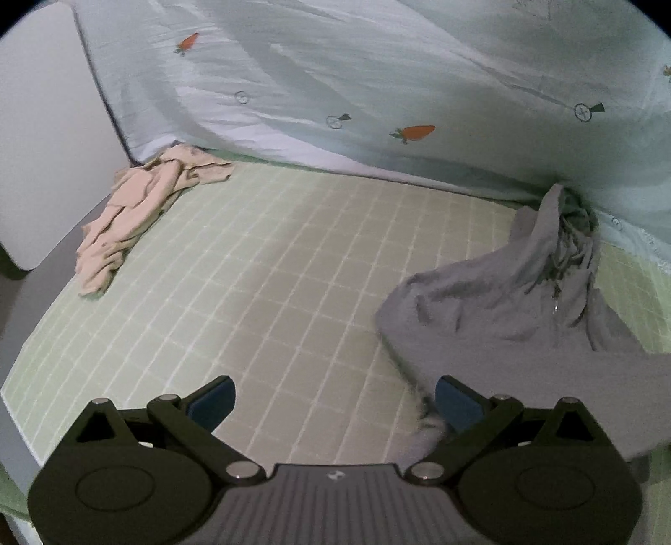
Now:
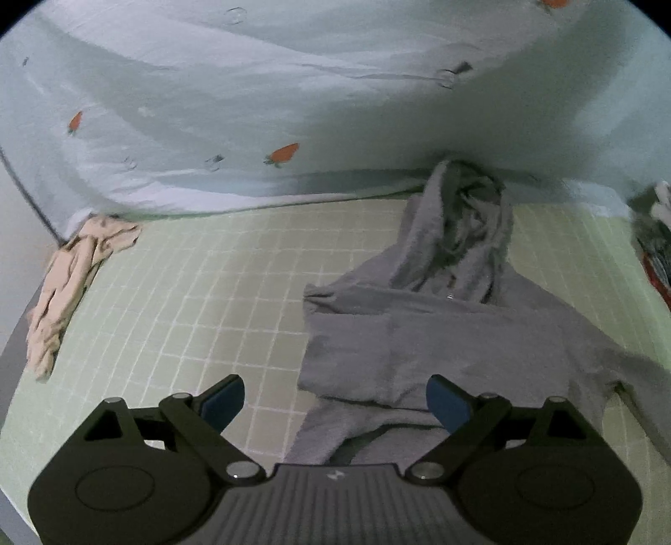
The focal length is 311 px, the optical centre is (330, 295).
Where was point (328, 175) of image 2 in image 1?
[450, 164]
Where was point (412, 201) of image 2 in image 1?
[523, 212]
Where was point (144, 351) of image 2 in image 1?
[234, 290]
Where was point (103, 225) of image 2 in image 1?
[193, 154]
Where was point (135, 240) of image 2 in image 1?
[228, 176]
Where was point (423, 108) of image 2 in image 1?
[555, 131]
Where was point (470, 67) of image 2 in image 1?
[603, 109]
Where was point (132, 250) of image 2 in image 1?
[223, 186]
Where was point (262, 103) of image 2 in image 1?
[411, 78]
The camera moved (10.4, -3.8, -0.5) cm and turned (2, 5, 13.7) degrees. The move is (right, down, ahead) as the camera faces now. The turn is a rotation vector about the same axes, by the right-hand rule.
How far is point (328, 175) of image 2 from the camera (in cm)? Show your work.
In image 1: (450, 164)
Lens distortion: too large to triangulate
Estimated depth ~ 47.2 cm
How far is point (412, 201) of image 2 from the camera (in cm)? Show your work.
In image 1: (523, 212)
Lens distortion: too large to triangulate
Estimated depth ~ 46.0 cm
